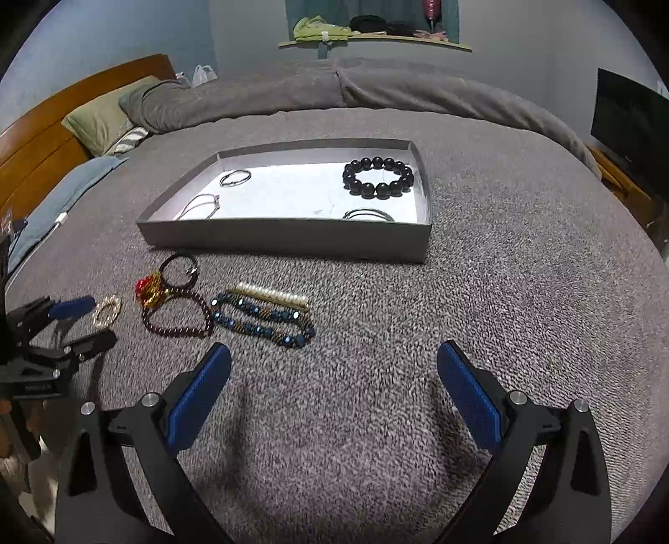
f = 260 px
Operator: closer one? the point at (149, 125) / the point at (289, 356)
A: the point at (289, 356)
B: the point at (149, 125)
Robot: A
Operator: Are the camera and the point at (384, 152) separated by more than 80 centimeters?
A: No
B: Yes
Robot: A
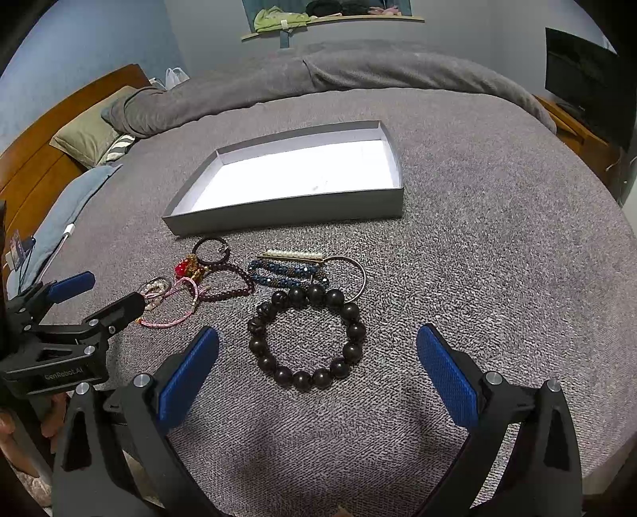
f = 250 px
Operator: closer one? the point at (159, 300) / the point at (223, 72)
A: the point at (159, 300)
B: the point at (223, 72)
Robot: A
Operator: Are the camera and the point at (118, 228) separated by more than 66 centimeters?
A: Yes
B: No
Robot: B
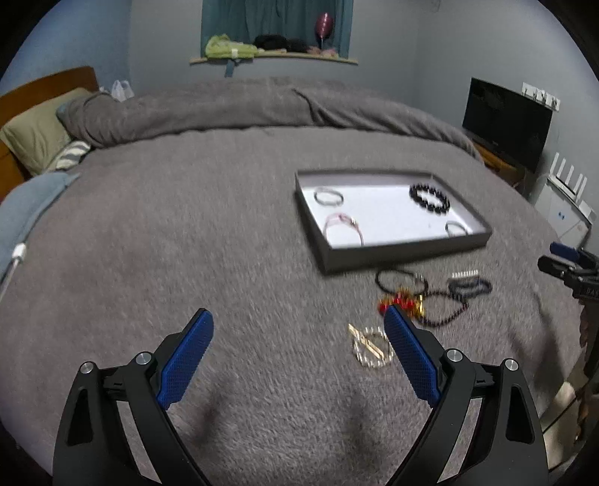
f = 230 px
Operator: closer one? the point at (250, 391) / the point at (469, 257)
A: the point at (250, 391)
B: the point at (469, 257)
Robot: A
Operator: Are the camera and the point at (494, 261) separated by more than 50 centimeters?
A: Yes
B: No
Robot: B
